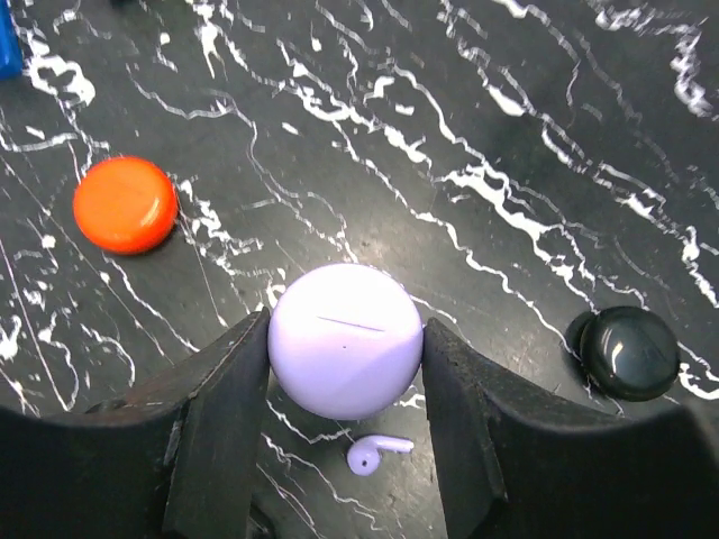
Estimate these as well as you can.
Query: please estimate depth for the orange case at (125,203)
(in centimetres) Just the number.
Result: 21.5
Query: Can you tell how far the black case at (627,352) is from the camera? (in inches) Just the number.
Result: 8.6
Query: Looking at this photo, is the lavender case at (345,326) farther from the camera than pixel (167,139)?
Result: nope
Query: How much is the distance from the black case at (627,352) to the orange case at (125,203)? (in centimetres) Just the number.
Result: 26.0
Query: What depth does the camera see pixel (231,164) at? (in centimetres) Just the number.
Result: 24.6
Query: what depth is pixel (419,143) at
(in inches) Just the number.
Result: 10.2
